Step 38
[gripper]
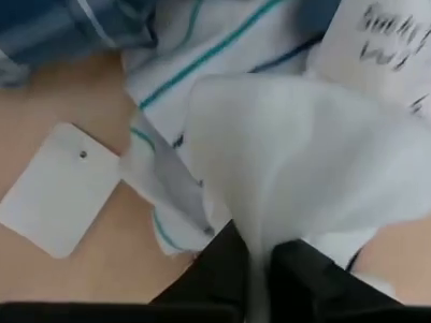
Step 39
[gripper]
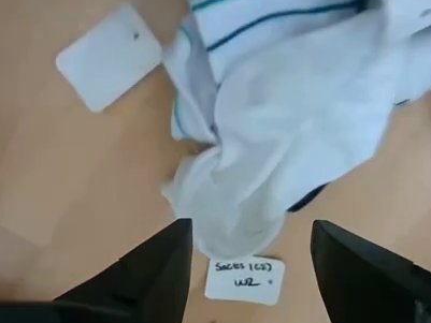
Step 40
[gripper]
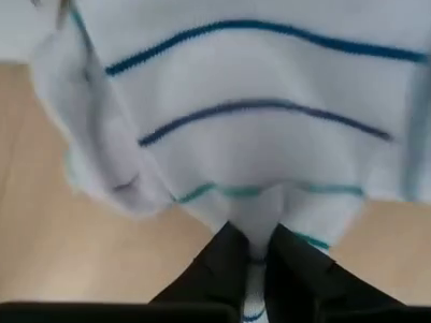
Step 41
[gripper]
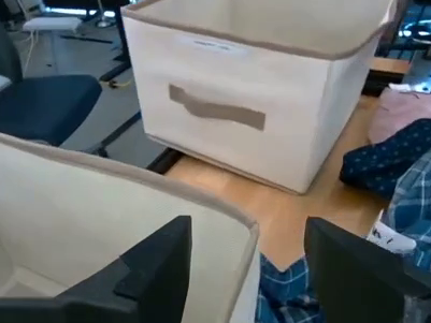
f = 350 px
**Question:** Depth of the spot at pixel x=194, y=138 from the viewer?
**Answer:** about 538 mm

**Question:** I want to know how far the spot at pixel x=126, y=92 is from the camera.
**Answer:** about 3018 mm

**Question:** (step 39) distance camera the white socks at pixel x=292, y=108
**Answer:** about 159 mm

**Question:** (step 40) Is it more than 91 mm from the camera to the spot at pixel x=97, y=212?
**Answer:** yes

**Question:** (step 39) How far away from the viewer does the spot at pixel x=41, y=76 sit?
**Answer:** about 184 mm

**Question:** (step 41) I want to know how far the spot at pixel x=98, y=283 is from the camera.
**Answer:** about 64 mm

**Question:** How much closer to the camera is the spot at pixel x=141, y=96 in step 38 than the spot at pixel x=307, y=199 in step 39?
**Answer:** 66 mm

